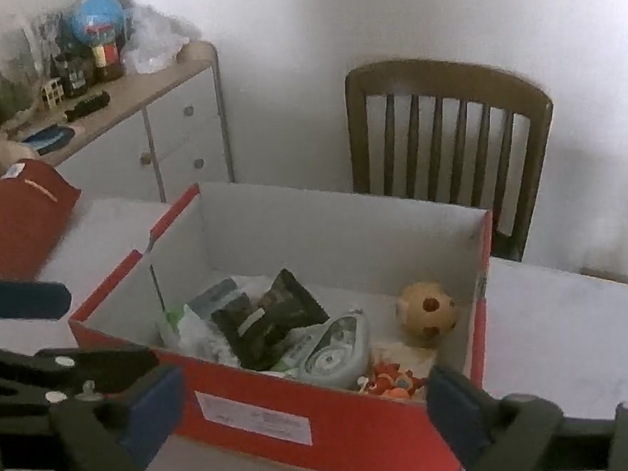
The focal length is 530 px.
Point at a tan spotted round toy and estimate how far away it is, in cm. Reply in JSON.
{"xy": [427, 313], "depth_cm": 40.2}
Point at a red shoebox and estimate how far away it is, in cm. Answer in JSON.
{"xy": [352, 249], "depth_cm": 48.9}
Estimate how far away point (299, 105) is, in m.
1.246
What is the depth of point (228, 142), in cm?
137.5
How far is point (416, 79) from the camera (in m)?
1.076
